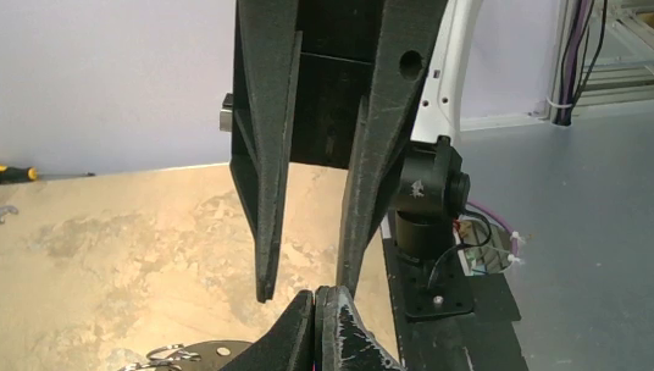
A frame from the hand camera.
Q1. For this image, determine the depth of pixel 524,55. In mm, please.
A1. approximately 761 mm

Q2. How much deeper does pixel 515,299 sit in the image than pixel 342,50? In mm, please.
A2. approximately 341 mm

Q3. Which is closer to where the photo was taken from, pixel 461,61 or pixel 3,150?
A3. pixel 461,61

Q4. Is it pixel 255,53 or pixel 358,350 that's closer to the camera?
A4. pixel 358,350

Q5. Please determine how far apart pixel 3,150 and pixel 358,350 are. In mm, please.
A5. approximately 925 mm

